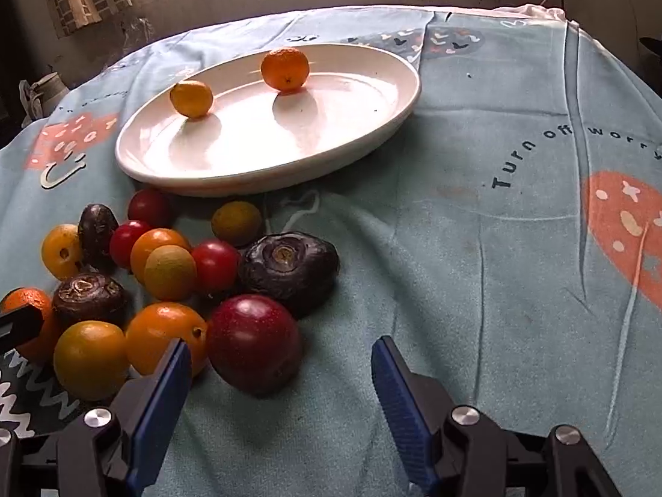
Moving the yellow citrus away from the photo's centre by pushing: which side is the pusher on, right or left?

right

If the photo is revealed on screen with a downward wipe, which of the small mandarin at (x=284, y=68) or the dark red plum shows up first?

the small mandarin

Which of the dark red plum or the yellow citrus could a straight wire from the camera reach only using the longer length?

the yellow citrus

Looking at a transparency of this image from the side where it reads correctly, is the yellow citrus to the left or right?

left

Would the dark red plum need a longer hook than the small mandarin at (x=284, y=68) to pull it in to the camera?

no

